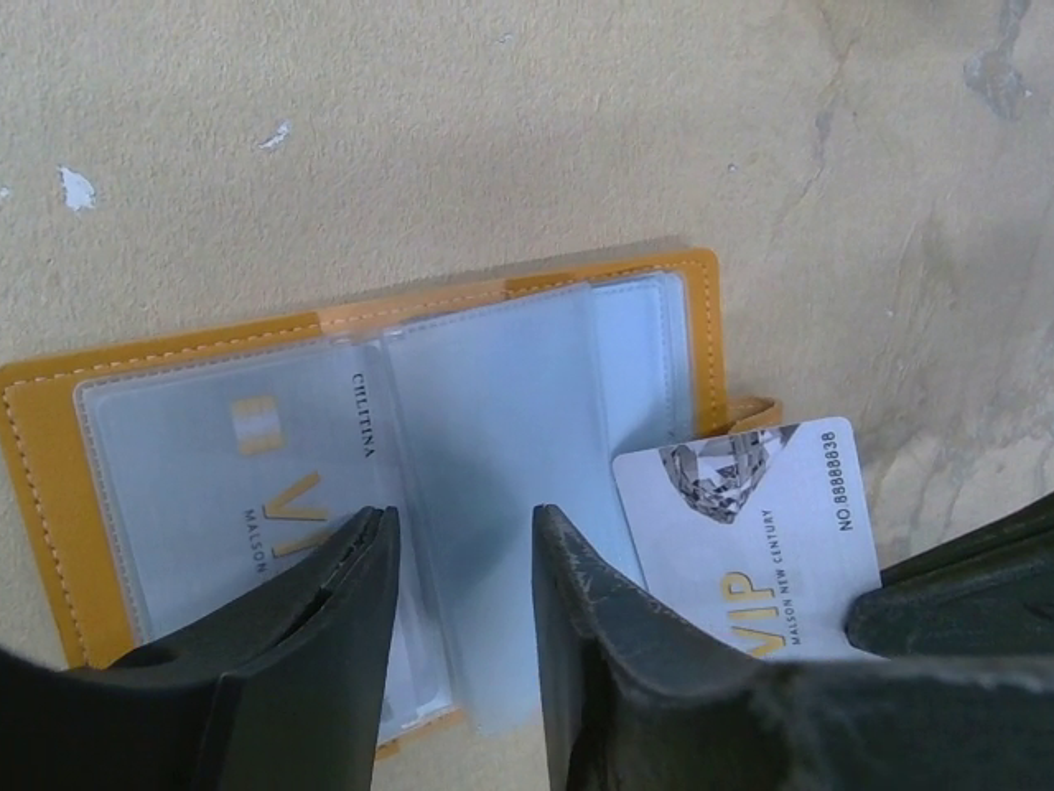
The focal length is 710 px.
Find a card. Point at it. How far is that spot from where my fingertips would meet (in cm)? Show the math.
Where the fingertips would meet: at (462, 522), depth ≈ 14.8 cm
Card: at (748, 518), depth ≈ 16.4 cm
Forward = object depth - fingertip depth = 16.4 - 14.8 = 1.6 cm
Right of the fingertips ≈ 6.6 cm
Down from the fingertips ≈ 0.2 cm
Total distance = √(forward² + right² + down²) = √(1.6² + 6.6² + 0.2²) = 6.8 cm
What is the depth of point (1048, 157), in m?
0.249
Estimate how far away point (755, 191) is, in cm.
19.2
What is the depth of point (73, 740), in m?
0.040
